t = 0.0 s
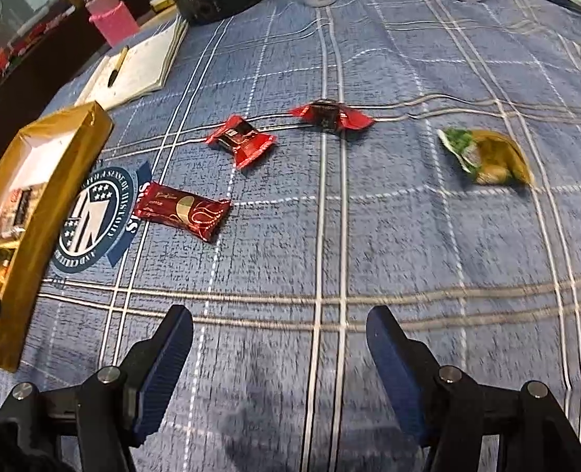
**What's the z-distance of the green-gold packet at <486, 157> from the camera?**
17.6cm

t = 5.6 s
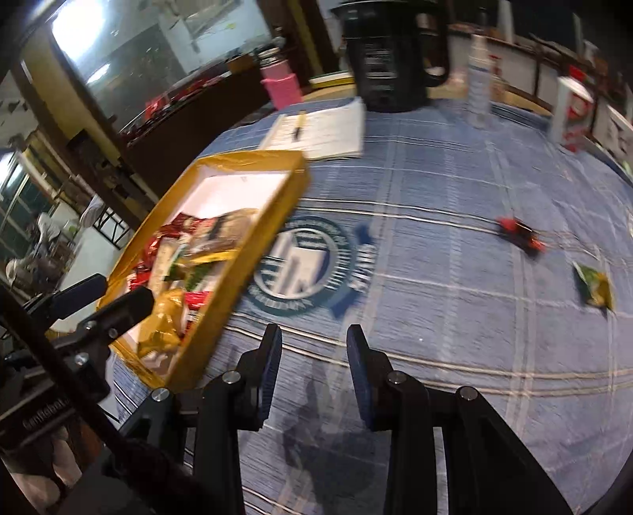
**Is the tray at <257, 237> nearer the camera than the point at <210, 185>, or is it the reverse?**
the tray at <257, 237>

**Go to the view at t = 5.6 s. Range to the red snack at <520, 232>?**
17.2cm

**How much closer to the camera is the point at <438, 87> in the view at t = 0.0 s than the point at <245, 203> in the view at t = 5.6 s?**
8.8cm

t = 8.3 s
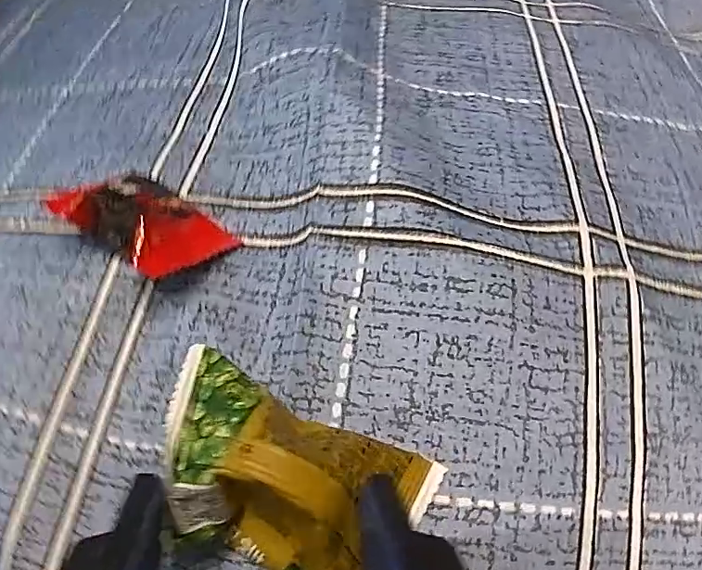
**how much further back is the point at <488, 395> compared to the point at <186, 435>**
2.7cm

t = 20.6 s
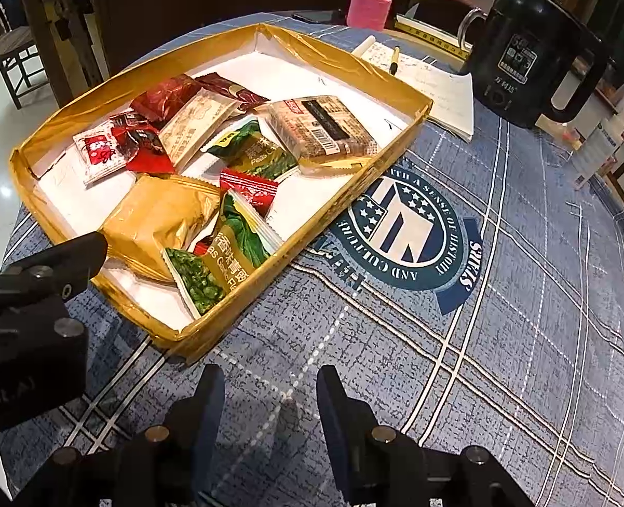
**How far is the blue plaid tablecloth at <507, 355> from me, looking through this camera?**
20.0cm

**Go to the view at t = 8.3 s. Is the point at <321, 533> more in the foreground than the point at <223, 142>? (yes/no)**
yes

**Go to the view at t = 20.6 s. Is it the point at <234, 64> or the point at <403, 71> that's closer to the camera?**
the point at <234, 64>

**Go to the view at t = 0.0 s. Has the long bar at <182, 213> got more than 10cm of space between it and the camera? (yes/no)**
yes

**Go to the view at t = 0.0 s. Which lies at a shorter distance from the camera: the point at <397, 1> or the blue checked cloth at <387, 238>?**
the blue checked cloth at <387, 238>

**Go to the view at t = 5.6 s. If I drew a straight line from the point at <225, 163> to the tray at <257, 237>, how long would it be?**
20.6cm

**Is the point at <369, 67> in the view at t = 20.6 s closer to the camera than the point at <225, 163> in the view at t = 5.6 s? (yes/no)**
yes

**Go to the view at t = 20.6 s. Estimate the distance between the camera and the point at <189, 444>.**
6.7cm

